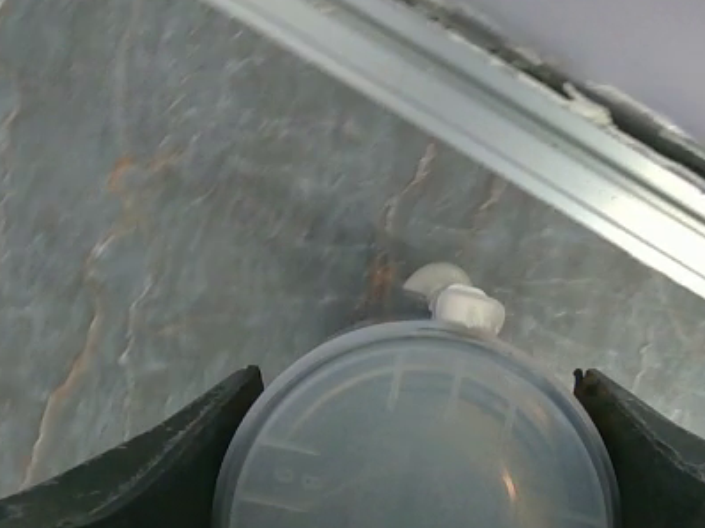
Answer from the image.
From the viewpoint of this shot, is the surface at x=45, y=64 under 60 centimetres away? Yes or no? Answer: Yes.
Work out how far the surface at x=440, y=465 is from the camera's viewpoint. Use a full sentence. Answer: The photo places the surface at x=440, y=465 at a depth of 10.7 centimetres.
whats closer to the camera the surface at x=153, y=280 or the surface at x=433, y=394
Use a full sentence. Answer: The nearer to the camera, of the surface at x=153, y=280 and the surface at x=433, y=394, is the surface at x=433, y=394.
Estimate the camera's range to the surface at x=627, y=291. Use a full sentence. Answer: The estimated depth of the surface at x=627, y=291 from the camera is 24.2 centimetres.
